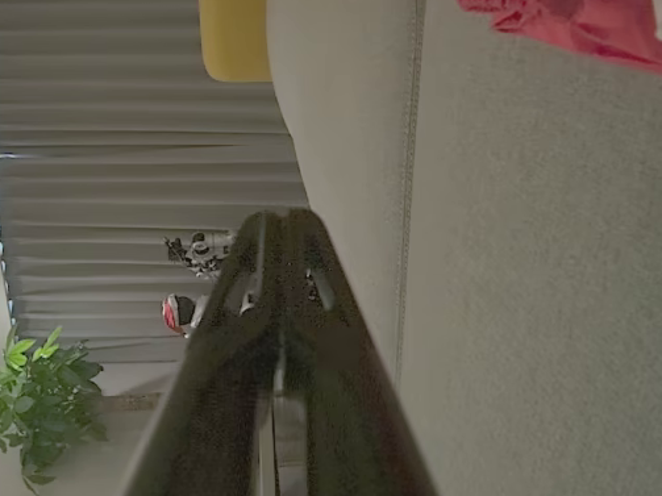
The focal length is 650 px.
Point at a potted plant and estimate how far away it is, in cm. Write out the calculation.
Position in the image: (41, 404)
Edge pixels: (3, 364), (83, 444)
Span in the image = √((83 - 3)² + (444 - 364)²) = 113 px
Physical span ≈ 63.0 cm
Depth = focal length · physical span / span in the image = 650 · 63.0 / 113 = 362.4 cm
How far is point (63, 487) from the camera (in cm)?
337.3
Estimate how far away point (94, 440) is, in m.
3.646
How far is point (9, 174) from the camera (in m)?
3.988
